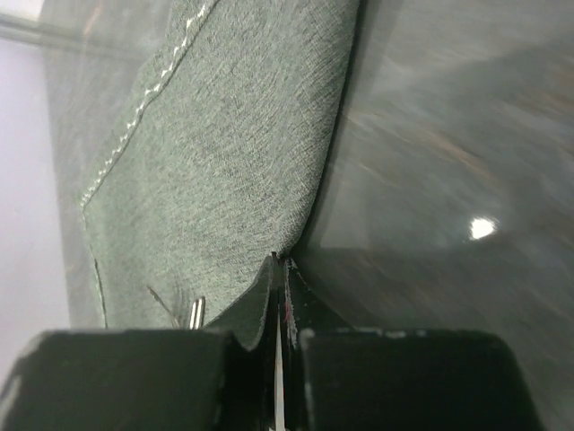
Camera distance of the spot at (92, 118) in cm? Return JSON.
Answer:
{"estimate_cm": 35.4}
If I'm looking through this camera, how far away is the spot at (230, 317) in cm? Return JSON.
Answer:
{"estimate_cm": 8.5}
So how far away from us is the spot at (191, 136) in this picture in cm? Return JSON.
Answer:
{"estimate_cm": 20.4}
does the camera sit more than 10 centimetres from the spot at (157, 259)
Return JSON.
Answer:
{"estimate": true}
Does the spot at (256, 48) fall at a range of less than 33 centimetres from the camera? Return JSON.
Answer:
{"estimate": true}
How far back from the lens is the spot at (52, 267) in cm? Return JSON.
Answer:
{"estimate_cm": 58.3}
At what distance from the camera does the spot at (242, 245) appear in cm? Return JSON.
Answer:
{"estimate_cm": 17.4}
